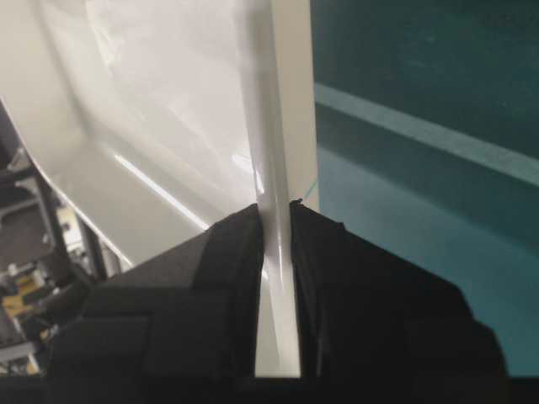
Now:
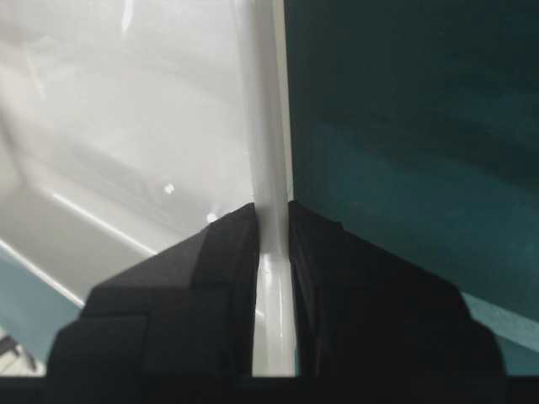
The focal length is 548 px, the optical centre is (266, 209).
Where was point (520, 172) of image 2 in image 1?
out of view
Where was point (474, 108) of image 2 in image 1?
out of view
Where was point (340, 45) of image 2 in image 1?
out of view
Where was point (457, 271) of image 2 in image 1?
out of view
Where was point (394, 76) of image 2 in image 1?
out of view
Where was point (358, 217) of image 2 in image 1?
[530, 117]
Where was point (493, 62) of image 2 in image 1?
out of view
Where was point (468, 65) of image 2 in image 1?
out of view
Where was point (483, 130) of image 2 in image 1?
out of view
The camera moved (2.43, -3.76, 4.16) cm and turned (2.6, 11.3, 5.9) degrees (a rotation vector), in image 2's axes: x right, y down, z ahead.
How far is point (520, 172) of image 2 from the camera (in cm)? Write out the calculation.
In image 1: out of view, so can't triangulate
Depth ≈ 15.2 cm
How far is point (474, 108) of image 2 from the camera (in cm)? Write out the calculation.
In image 1: out of view, so can't triangulate
Depth ≈ 15.2 cm
